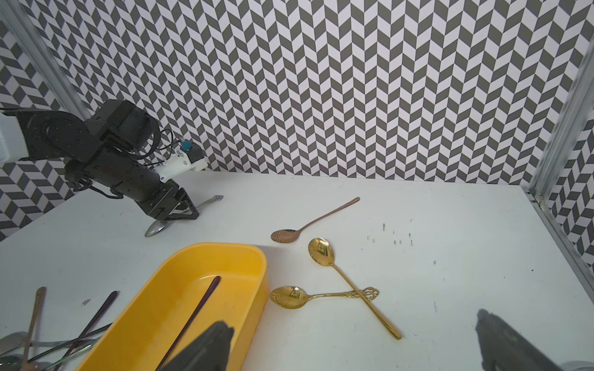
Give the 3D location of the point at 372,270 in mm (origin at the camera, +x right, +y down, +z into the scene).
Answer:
(130, 134, 410)

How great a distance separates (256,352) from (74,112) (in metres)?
0.795

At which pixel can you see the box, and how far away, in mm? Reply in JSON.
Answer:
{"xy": [179, 299], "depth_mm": 424}

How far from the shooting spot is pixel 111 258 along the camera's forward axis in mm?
522

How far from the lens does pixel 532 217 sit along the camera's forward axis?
0.435 m

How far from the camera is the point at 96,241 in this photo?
561 mm

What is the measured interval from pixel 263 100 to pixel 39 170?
0.603m

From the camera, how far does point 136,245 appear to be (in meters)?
0.535

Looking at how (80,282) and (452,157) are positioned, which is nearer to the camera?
(80,282)

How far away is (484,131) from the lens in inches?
19.09

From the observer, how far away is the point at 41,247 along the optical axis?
22.47 inches

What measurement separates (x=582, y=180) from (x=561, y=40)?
0.248 meters

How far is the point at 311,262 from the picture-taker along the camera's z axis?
0.442m

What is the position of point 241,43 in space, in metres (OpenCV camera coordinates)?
(-0.111, -0.280, 0.550)

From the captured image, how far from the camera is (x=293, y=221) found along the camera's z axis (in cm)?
52.8

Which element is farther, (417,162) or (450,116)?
(417,162)

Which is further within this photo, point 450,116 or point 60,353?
point 450,116

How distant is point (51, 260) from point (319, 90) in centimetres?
59.4
